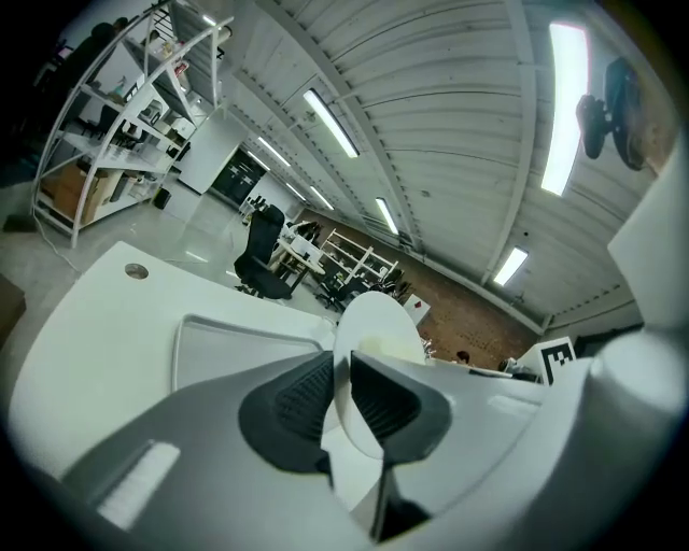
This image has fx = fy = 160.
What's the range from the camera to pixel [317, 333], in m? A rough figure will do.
0.54 metres.

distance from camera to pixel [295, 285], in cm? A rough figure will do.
273 centimetres.

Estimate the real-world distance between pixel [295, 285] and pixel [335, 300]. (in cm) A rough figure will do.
144 centimetres.

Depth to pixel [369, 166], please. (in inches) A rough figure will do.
104 inches.

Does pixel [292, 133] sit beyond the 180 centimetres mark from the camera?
Yep.

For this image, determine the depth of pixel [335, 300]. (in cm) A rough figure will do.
394 centimetres.

